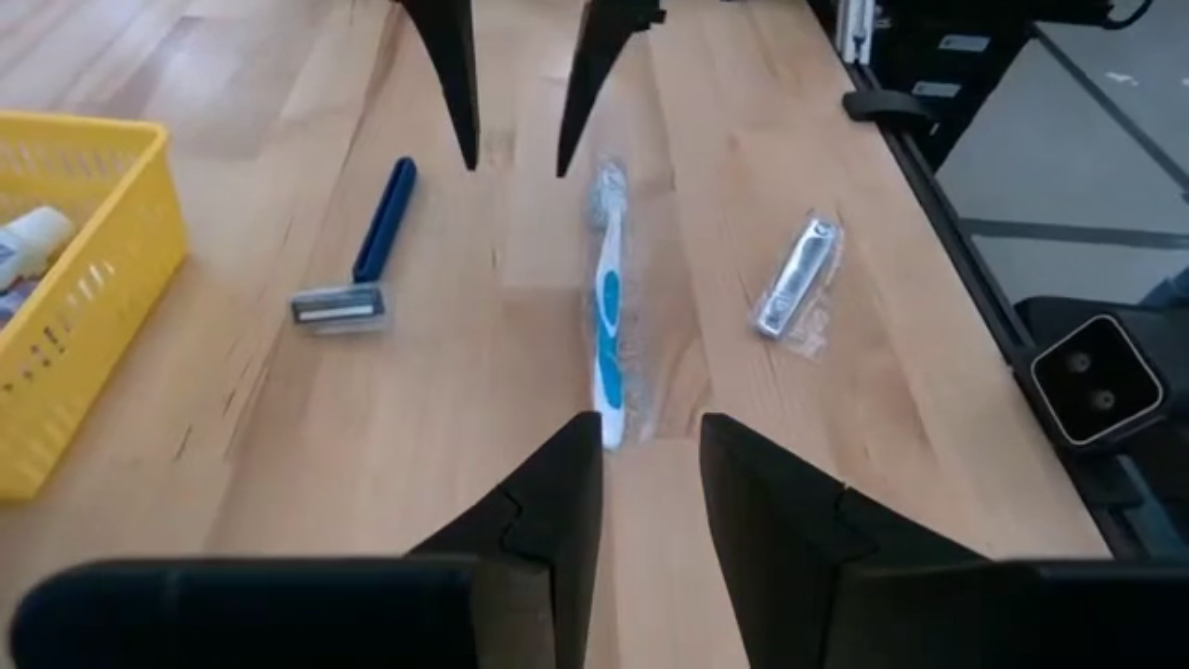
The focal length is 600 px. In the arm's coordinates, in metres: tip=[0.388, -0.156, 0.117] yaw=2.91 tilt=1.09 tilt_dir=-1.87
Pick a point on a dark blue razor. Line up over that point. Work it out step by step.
Dark blue razor: at (368, 246)
Where the gripper would land: (587, 637)
Error right in the image ≈ -0.107 m
Error up in the image ≈ 0.161 m
Image right, in the arm's axes = (cos(yaw), sin(yaw)) = (cos(2.91), sin(2.91)) = (-0.973, 0.230)
Image up, in the arm's axes = (-sin(yaw), cos(yaw)) = (-0.230, -0.973)
Move = error right × image right + error up × image up = -0.107 × (-0.973, 0.230) + 0.161 × (-0.230, -0.973) = (0.067, -0.181) m
New position = tip + move = (0.388, -0.156) + (0.067, -0.181) = (0.455, -0.337) m
Distance to move = √(0.067² + (-0.181)²) = 0.193 m
Lined up before the move (within 0.02 m)? 0.193 ≥ 0.02, so no
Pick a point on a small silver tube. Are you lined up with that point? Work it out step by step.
Small silver tube: at (799, 277)
Where the gripper would land: (587, 637)
Error right in the image ≈ 0.100 m
Error up in the image ≈ 0.160 m
Image right, in the arm's axes = (cos(yaw), sin(yaw)) = (cos(2.91), sin(2.91)) = (-0.973, 0.230)
Image up, in the arm's axes = (-sin(yaw), cos(yaw)) = (-0.230, -0.973)
Move = error right × image right + error up × image up = 0.100 × (-0.973, 0.230) + 0.160 × (-0.230, -0.973) = (-0.134, -0.133) m
New position = tip + move = (0.388, -0.156) + (-0.134, -0.133) = (0.254, -0.289) m
Distance to move = √((-0.134)² + (-0.133)²) = 0.189 m
Lined up (within 0.02 m)? 0.189 ≥ 0.02, so no
